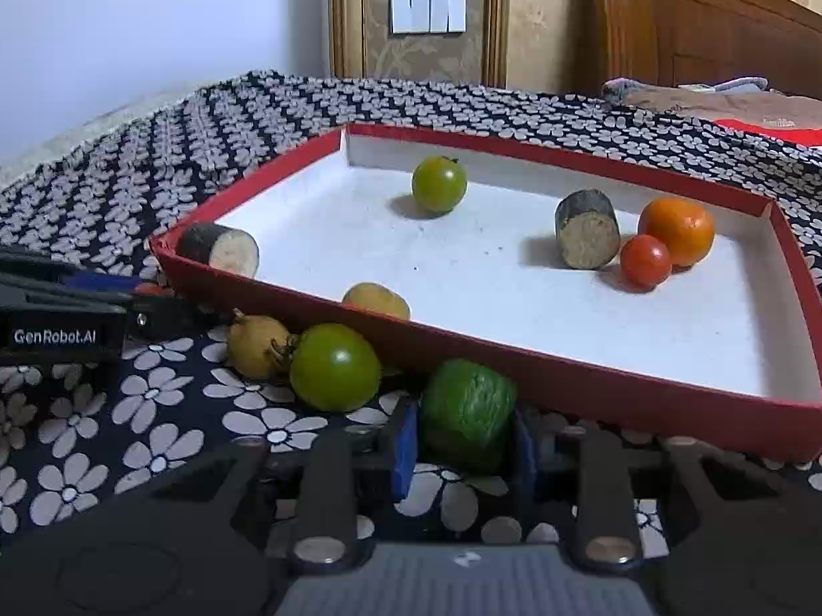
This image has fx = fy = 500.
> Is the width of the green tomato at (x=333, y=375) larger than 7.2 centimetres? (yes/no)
No
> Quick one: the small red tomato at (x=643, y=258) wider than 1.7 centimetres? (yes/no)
Yes
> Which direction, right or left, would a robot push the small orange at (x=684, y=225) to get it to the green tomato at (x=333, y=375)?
left
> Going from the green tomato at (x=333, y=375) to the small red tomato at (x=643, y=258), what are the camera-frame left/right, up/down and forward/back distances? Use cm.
right by 13.6; up by 4.5; forward by 7.1
